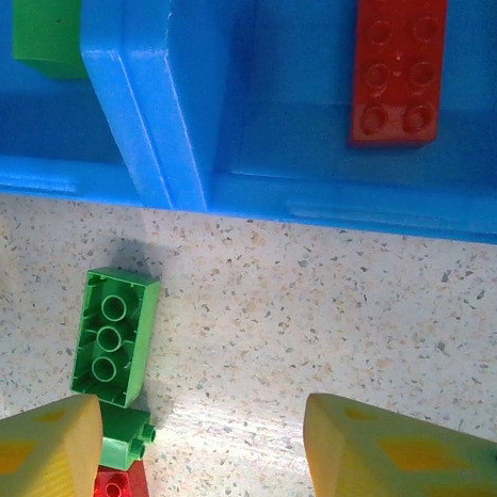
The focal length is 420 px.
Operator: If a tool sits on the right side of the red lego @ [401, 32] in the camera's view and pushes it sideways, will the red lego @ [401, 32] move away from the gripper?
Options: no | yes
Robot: no
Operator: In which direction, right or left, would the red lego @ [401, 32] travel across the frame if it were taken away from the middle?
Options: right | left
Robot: right
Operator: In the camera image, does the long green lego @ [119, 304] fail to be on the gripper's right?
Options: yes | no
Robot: yes
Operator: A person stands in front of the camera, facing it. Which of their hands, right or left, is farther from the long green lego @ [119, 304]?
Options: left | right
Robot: left
